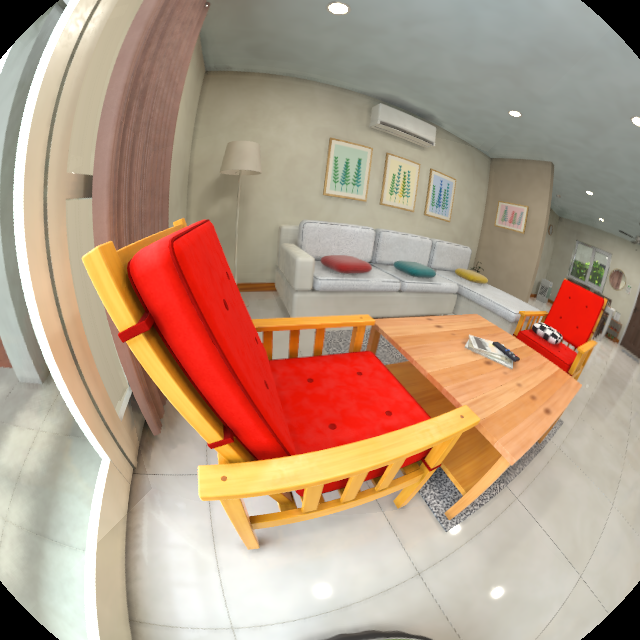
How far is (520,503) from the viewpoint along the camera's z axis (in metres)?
0.67

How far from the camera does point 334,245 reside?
8.102 ft

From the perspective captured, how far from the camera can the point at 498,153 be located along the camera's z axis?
2617 mm

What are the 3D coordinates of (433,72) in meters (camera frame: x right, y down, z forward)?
(1.039, -2.265, 1.287)

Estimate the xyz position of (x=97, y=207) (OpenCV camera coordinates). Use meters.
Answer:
(-0.636, -0.322, 0.456)

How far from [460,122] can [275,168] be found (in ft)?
8.19

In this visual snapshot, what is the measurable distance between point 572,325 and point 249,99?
382.7 cm

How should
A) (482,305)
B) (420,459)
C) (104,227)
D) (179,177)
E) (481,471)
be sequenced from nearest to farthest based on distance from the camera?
(104,227) < (420,459) < (481,471) < (179,177) < (482,305)

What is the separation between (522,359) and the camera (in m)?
1.01

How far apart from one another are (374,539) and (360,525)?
0.08 meters

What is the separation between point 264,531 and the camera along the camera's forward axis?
2.090 ft

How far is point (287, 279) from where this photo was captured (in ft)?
7.12

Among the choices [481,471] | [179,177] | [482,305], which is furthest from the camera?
[482,305]

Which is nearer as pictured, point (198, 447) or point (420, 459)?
point (420, 459)

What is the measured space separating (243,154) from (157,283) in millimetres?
1987

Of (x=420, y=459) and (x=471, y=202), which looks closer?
(x=420, y=459)

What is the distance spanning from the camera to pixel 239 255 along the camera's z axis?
256.1cm

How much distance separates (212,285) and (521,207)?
14.121 ft

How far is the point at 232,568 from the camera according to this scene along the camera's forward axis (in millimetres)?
480

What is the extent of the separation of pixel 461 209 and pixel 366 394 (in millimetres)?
3723

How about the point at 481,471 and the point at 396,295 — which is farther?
the point at 396,295

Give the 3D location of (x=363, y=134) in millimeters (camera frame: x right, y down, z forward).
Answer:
(512, -2182, 2332)

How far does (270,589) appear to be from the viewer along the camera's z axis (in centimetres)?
43.5
